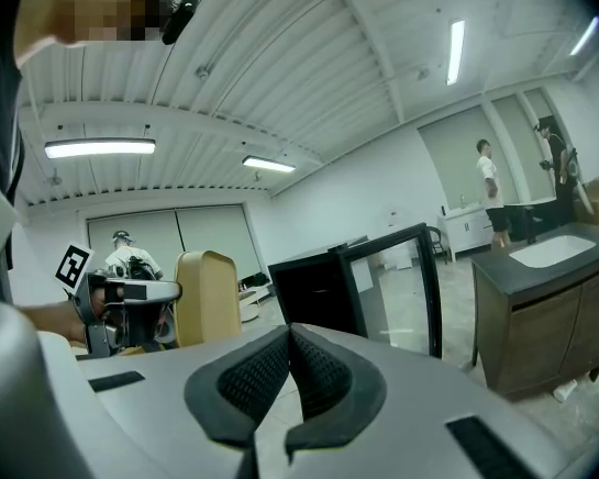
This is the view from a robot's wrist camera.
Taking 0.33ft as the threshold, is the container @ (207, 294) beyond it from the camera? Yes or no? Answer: Yes
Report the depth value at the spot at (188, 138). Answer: Approximately 6.3ft
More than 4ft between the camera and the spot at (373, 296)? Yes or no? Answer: No
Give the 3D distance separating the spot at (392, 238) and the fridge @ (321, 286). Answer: Approximately 1.2ft
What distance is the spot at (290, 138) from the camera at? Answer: Approximately 9.4ft
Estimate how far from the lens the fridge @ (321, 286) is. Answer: Approximately 2.4ft
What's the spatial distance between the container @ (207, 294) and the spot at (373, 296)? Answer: Approximately 1.7ft
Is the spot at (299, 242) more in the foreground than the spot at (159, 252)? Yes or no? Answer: No
